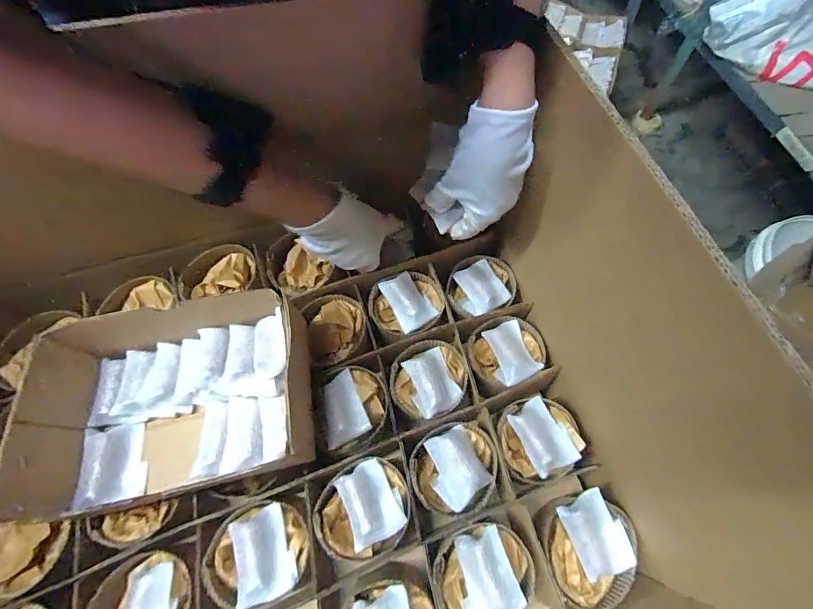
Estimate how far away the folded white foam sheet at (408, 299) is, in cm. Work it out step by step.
Endpoints: (395, 276), (423, 327)
Actual size ≈ 7.0 cm
Apparent size = sqrt((423 - 395)^2 + (327 - 276)^2) = 58 px
Focal length ≈ 400 px
Depth = focal length * actual size / apparent size = 400 * 7.0 / 58 = 48.3 cm
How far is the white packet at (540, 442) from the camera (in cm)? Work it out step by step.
Endpoints: (526, 401), (571, 467)
Actual size ≈ 8.3 cm
Apparent size = sqrt((571 - 526)^2 + (467 - 401)^2) = 80 px
Depth = focal length * actual size / apparent size = 400 * 8.3 / 80 = 41.5 cm
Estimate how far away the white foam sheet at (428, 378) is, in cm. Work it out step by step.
Endpoints: (418, 354), (446, 412)
Actual size ≈ 7.1 cm
Apparent size = sqrt((446 - 418)^2 + (412 - 354)^2) = 64 px
Depth = focal length * actual size / apparent size = 400 * 7.1 / 64 = 44.4 cm
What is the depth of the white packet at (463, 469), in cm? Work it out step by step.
Endpoints: (429, 438), (467, 507)
Actual size ≈ 7.9 cm
Apparent size = sqrt((467 - 429)^2 + (507 - 438)^2) = 79 px
Depth = focal length * actual size / apparent size = 400 * 7.9 / 79 = 40.0 cm
